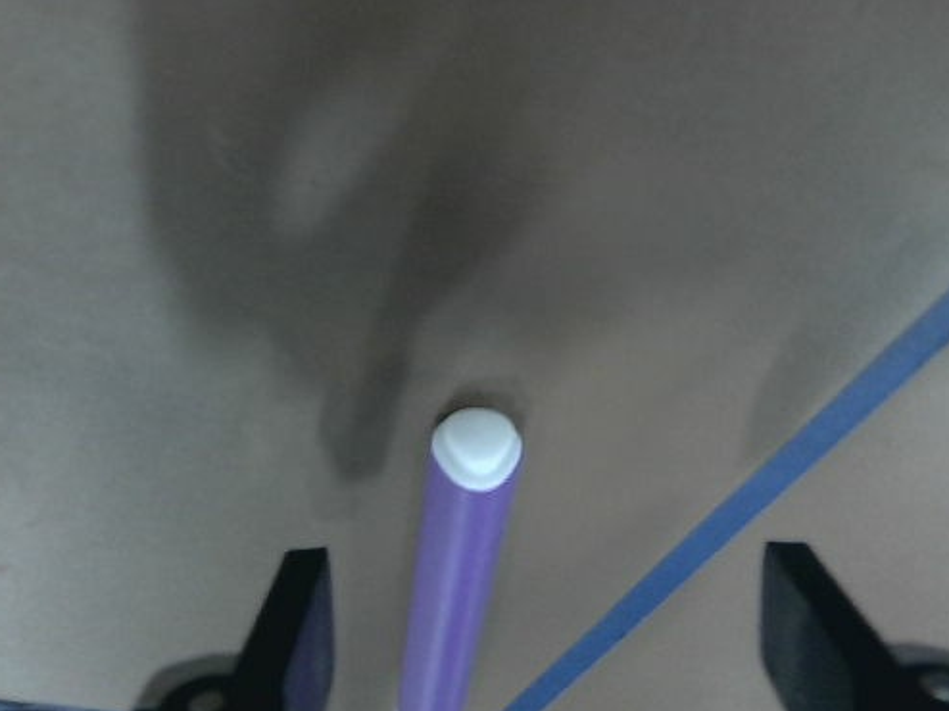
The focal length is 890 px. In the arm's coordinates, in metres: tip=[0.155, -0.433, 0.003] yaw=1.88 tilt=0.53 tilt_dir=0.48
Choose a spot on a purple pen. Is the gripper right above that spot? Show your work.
Purple pen: pixel (475, 444)
Where the gripper would land: (528, 503)
Error right in the picture ~ -0.011 m
Error up in the picture ~ 0.029 m
Picture right, in the arm's axes = (cos(yaw), sin(yaw)) = (cos(1.88), sin(1.88)) = (-0.304, 0.953)
Picture up, in the arm's axes = (-sin(yaw), cos(yaw)) = (-0.953, -0.304)
Move = error right * picture right + error up * picture up = -0.011 * (-0.304, 0.953) + 0.029 * (-0.953, -0.304) = (-0.024, -0.019) m
New position = tip + move = (0.155, -0.433) + (-0.024, -0.019) = (0.131, -0.452) m
Length of the move = sqrt((-0.024)**2 + (-0.019)**2) = 0.031 m
Lined up (within 0.02 m)? 0.031 >= 0.02, so no
